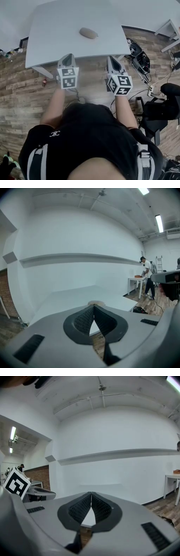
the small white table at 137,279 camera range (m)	1.6
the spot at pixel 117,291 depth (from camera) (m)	1.8
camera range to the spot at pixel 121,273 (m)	1.8
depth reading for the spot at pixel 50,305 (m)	0.5
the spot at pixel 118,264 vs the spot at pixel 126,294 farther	spot at pixel 126,294
